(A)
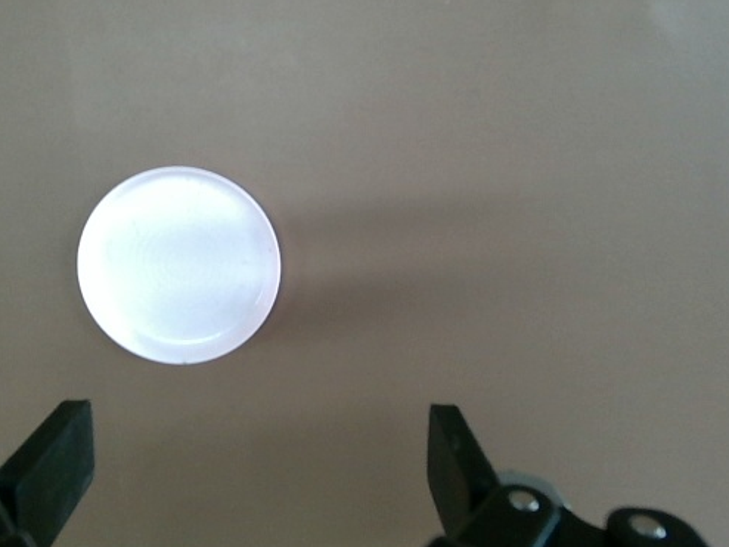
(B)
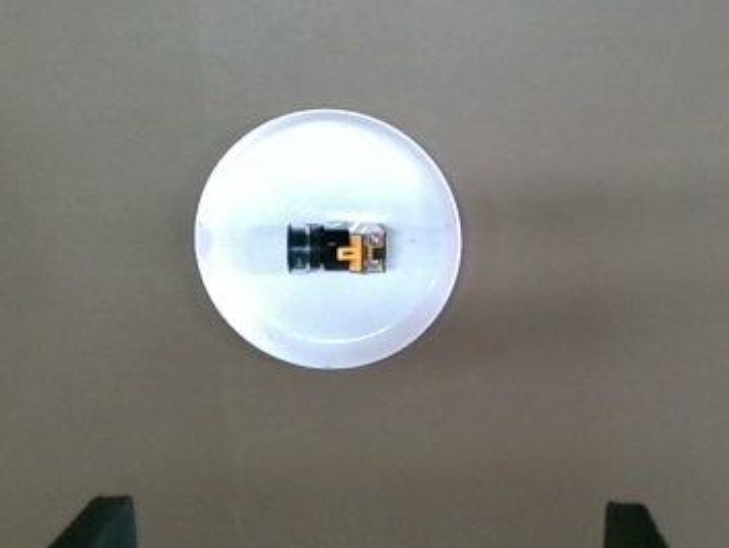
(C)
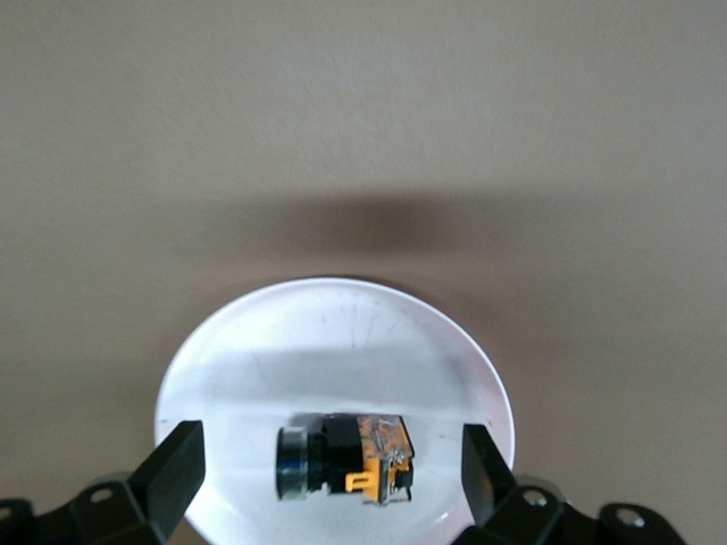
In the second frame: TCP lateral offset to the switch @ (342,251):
4.5 cm left
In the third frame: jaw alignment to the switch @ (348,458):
0.2 cm right, 3.4 cm down
